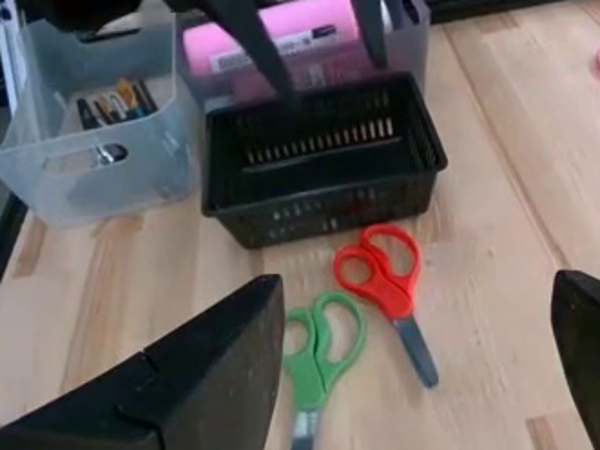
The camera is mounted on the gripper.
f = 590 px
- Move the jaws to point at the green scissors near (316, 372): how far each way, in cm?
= 4.4 to the left, 14.8 down
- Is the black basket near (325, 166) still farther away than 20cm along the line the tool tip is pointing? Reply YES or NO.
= YES
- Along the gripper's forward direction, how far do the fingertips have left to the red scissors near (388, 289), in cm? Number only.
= 22.4
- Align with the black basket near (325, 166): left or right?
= left
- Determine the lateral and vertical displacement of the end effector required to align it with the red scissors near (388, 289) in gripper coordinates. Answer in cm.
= 0.3 to the left, 12.0 down
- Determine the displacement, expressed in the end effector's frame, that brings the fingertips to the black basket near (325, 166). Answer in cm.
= 5.0 to the left, 7.8 down, 34.1 forward
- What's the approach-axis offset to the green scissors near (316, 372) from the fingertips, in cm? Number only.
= 17.8
